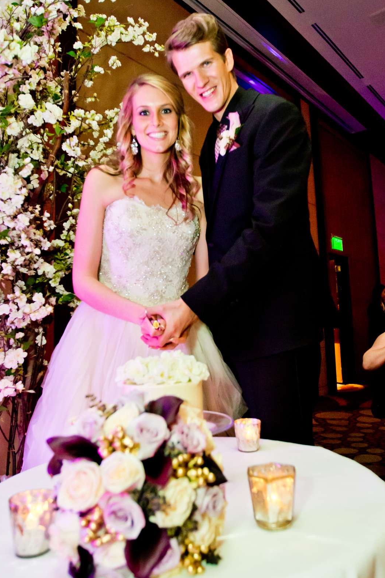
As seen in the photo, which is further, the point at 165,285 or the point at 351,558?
the point at 165,285

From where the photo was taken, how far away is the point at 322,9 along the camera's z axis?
17.6 ft

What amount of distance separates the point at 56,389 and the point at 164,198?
3.07 feet

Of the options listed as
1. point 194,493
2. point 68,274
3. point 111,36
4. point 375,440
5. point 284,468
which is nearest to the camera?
point 194,493

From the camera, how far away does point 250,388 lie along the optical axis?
1.57 meters

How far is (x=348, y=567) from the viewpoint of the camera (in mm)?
709

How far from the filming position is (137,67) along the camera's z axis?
4051 millimetres

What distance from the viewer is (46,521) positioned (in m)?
0.76

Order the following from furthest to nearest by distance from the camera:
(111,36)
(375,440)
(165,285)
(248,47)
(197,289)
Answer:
1. (248,47)
2. (375,440)
3. (111,36)
4. (165,285)
5. (197,289)

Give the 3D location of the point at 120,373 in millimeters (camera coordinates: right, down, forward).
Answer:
(-152, 176, 1031)

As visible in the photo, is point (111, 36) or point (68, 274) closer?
point (111, 36)

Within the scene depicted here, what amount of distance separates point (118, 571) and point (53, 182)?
6.83 feet

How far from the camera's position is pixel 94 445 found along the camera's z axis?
747 millimetres

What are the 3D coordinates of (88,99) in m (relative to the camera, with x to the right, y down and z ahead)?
(-0.57, -1.04, 2.61)

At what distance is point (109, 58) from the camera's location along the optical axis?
139 inches

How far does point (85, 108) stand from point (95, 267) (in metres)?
1.94

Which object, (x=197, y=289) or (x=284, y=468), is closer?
(x=284, y=468)

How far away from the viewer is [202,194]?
2.10m

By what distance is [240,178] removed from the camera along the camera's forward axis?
5.53ft

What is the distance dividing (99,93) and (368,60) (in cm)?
467

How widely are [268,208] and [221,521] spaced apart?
1013 millimetres

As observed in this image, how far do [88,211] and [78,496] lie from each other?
1472mm

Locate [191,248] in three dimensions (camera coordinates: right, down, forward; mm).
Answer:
(-7, -177, 2122)
